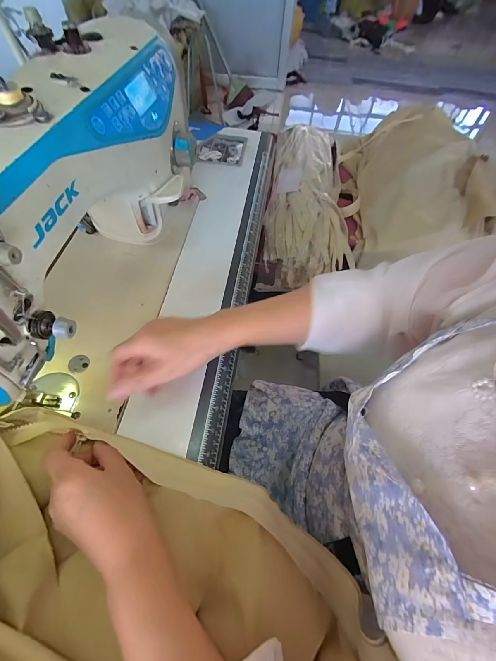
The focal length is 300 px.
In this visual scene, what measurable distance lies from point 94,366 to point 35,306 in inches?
5.28

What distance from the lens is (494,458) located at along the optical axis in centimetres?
18.8

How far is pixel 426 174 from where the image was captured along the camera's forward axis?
2.751 ft

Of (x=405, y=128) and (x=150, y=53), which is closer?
(x=150, y=53)

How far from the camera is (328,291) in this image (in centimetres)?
34.2

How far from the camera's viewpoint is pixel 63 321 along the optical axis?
9.88 inches

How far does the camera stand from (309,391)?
0.553 meters

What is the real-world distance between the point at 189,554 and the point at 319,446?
232mm

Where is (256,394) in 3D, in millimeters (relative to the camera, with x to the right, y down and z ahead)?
(16, 114, 526)

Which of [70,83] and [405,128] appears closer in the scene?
[70,83]

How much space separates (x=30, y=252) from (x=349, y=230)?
80.7 cm

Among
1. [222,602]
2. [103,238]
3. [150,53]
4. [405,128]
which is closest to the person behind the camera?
[222,602]

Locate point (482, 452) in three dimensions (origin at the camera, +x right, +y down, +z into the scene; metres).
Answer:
(0.152, 0.079, 0.193)

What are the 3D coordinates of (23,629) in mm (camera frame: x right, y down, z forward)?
(-149, 198, 197)

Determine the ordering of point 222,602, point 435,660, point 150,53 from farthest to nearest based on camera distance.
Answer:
point 150,53 > point 222,602 > point 435,660

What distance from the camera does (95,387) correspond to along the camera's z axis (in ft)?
1.177

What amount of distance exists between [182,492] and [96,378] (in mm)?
174

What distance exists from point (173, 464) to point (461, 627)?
0.246 meters

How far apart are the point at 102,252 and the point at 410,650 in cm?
56.3

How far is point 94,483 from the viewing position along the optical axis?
0.235m

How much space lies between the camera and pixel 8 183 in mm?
210

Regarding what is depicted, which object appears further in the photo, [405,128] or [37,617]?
[405,128]

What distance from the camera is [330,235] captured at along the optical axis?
79.1 centimetres
